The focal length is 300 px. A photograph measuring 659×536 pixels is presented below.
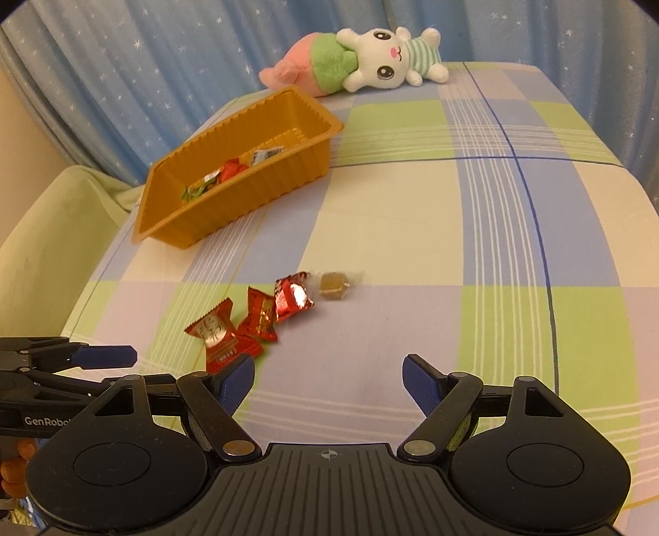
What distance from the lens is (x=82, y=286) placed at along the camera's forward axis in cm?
103.0

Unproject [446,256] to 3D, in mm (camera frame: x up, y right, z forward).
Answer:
(25, 99, 246)

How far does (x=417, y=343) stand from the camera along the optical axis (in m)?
0.21

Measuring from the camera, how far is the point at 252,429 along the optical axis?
0.690 feet

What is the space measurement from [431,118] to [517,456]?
1.442ft

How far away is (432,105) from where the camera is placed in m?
0.40

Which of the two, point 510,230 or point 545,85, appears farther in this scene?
point 545,85

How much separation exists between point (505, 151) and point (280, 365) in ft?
1.10

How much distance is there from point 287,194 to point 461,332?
0.26 m

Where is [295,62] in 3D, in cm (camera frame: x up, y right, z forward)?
(39.8, -5.9, 44.2)

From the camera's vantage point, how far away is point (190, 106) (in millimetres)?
831

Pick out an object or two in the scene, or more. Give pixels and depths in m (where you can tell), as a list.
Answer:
- pale green cushion (49, 230)
- orange plastic tray (231, 198): 0.324 m

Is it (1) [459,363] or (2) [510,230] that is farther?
(2) [510,230]

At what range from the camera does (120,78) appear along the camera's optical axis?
2.462ft

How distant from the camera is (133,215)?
499 millimetres

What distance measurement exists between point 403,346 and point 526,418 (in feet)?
0.51

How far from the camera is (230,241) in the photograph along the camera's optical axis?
34.6cm

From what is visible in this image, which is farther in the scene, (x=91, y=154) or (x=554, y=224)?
(x=91, y=154)
